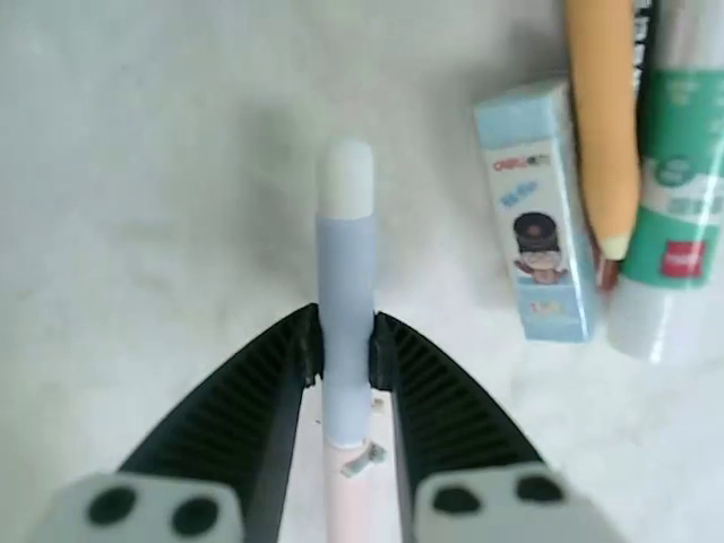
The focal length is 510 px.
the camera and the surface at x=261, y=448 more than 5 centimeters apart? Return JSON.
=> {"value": true}
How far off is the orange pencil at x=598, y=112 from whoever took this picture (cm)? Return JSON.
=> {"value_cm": 13.8}
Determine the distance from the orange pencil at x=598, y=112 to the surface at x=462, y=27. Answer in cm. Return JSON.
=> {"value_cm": 4.6}
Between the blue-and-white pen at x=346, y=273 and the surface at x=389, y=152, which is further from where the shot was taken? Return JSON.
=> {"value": "surface at x=389, y=152"}
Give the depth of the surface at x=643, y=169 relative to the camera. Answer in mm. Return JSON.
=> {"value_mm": 148}
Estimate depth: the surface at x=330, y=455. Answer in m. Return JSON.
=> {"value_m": 0.147}
